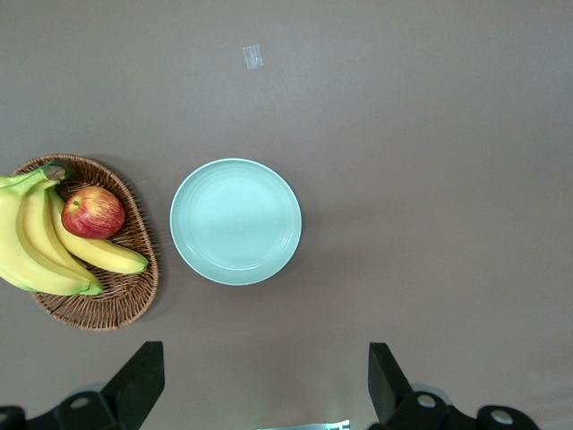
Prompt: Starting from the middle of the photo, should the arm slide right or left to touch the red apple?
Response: left

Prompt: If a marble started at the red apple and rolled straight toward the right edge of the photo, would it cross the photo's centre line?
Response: yes

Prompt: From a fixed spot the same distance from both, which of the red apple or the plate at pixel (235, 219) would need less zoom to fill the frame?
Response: the plate

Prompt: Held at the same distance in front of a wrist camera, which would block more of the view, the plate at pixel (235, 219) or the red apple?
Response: the plate

